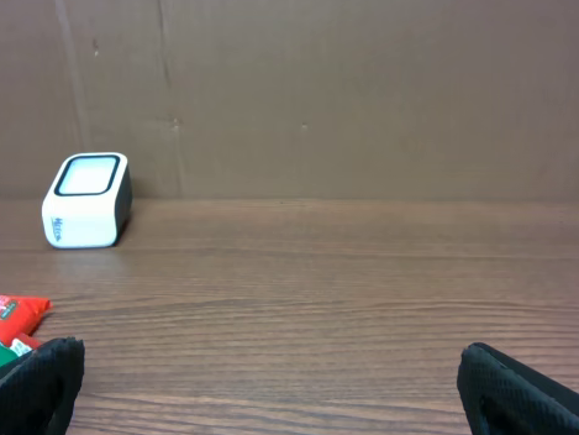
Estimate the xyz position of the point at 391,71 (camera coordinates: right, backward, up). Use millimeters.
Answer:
(139, -550, 199)

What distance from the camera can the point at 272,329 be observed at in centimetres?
36.7

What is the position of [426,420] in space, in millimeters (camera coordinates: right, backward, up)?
(96, -287, -144)

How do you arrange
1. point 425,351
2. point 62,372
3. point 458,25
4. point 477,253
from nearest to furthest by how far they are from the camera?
point 62,372, point 425,351, point 477,253, point 458,25

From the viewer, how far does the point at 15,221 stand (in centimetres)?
55.9

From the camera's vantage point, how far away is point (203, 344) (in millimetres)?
349

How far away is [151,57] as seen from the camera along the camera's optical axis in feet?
1.792

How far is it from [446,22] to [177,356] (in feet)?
1.672

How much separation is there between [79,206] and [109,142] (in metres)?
0.167

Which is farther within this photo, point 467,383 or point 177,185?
point 177,185

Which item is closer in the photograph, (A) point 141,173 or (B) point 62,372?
(B) point 62,372

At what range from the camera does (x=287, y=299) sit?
40.7 centimetres

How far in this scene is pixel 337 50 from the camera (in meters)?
0.539

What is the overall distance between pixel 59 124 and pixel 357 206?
0.471 meters

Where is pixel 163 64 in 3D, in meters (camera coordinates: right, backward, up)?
(-0.177, -0.550, 0.214)

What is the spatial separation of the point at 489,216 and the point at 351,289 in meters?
0.282

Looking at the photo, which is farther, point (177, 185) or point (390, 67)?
point (177, 185)

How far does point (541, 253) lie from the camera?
0.494 meters

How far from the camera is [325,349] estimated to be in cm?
34.7

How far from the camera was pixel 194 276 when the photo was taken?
0.444 meters

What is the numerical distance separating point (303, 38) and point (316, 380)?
16.76 inches

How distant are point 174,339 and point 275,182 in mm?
328

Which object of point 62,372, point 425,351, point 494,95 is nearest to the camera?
point 62,372
